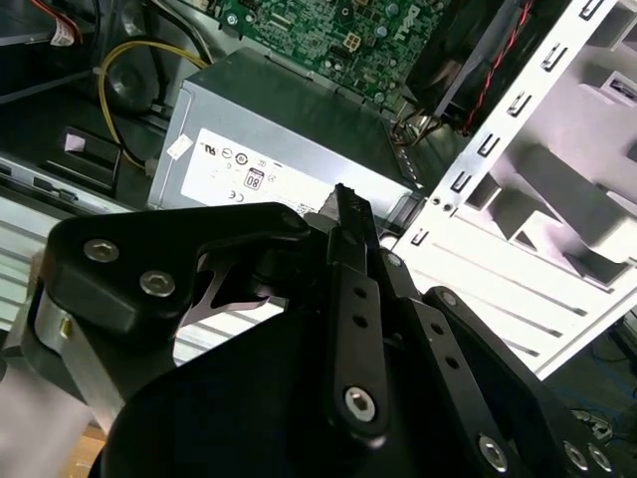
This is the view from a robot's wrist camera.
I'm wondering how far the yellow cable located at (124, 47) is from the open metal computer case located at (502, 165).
approx. 0.332 m
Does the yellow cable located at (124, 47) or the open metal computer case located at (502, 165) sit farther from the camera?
the open metal computer case
